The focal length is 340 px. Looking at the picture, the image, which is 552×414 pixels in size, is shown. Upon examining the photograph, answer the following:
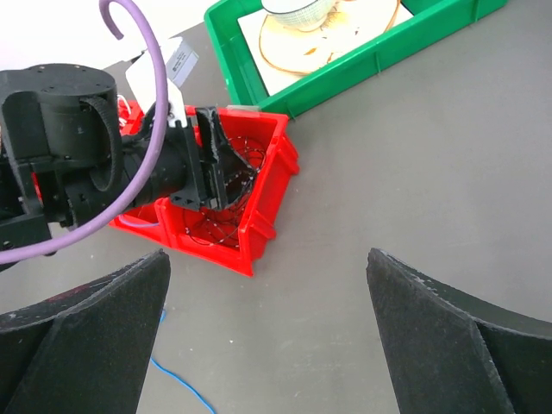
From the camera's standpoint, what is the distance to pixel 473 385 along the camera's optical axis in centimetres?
7.1

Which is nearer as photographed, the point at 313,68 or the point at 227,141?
the point at 227,141

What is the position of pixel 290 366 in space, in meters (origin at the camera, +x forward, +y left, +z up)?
(0.359, -0.015, -0.167)

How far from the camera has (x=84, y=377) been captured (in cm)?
8.1

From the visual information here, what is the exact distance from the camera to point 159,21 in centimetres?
65.5

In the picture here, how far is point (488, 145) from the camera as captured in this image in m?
0.362

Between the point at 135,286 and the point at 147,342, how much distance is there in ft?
0.081

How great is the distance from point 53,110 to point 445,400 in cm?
24.6

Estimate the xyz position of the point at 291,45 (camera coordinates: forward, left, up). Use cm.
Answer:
(48.6, -2.3, 23.8)

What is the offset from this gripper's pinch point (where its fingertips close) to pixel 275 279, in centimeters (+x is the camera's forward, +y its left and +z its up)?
(25.0, -0.3, -6.2)

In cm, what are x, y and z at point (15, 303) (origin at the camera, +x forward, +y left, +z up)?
(55.2, 43.1, -15.4)

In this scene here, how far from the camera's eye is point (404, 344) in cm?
10.7

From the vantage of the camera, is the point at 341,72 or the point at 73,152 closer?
the point at 73,152

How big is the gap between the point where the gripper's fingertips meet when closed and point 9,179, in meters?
0.196

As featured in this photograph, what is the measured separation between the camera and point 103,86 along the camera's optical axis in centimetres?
22.4

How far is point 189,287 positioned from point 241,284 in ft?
0.250

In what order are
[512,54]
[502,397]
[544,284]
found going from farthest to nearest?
[512,54] > [544,284] > [502,397]

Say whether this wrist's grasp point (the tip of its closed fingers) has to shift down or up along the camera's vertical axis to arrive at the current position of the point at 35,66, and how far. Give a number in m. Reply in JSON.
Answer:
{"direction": "up", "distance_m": 0.115}

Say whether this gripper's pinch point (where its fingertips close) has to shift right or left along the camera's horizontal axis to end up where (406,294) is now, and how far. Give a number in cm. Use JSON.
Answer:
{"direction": "right", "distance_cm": 4.5}

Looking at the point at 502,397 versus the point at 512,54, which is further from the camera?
the point at 512,54

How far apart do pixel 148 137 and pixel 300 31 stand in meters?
0.305

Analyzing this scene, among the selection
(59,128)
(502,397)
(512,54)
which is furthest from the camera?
(512,54)

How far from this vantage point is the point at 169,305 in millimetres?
441

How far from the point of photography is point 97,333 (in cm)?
8.6

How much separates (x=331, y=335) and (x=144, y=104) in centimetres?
29.6

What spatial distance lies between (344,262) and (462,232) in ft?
0.408

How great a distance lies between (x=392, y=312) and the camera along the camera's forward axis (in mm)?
117
